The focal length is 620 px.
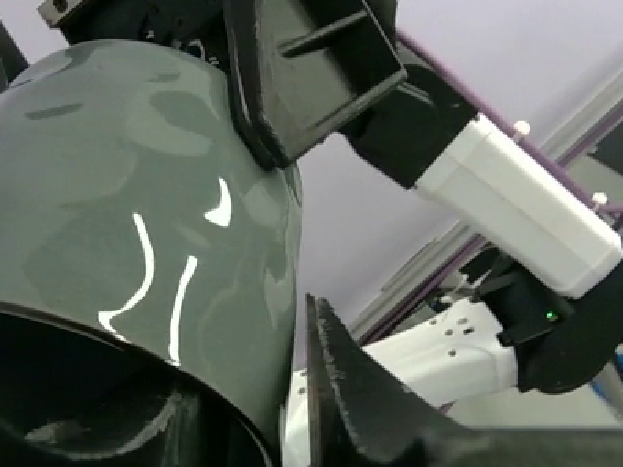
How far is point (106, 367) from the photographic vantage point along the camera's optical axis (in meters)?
0.157

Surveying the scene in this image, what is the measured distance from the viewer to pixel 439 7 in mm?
636

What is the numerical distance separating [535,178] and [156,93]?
0.274 metres

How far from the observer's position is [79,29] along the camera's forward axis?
0.226 m

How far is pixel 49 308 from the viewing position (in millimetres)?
89

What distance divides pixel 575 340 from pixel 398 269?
0.422 meters

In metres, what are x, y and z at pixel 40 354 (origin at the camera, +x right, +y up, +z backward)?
(-0.068, -0.030, -0.152)

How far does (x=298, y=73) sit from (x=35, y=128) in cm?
7.3

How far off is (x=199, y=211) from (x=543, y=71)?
701mm

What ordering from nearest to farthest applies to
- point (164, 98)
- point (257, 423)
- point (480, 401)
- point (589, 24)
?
point (257, 423) < point (164, 98) < point (480, 401) < point (589, 24)

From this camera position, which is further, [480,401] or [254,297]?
[480,401]

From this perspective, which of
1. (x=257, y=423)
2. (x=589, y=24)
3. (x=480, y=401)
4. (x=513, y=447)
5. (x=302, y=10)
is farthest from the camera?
(x=589, y=24)

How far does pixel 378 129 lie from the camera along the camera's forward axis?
30.9cm

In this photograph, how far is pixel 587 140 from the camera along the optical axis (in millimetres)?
766

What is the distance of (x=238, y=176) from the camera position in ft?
0.423

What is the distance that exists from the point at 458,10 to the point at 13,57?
53.0 cm

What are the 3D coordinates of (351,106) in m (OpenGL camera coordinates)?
(0.011, 0.036, -0.172)

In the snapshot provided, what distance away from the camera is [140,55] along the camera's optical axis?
0.462ft

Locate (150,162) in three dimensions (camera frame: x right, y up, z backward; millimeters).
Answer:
(-31, 13, -116)

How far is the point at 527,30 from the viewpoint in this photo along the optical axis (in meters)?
0.685

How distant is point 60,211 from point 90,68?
48 mm

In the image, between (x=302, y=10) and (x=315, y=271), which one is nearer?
(x=302, y=10)

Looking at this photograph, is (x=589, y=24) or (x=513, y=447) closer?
(x=513, y=447)
